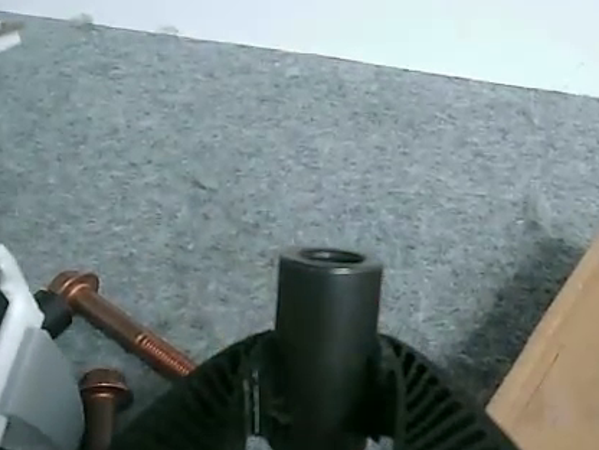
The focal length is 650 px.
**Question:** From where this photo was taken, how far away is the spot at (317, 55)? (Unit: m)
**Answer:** 0.471 m

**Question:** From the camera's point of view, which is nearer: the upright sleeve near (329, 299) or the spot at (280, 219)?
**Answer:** the upright sleeve near (329, 299)

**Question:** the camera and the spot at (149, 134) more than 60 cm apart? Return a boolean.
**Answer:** false

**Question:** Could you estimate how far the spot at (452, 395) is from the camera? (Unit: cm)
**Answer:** 10.5 cm

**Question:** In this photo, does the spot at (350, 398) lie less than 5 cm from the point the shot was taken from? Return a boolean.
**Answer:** false

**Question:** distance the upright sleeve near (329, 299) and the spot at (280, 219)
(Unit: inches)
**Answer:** 8.5 in

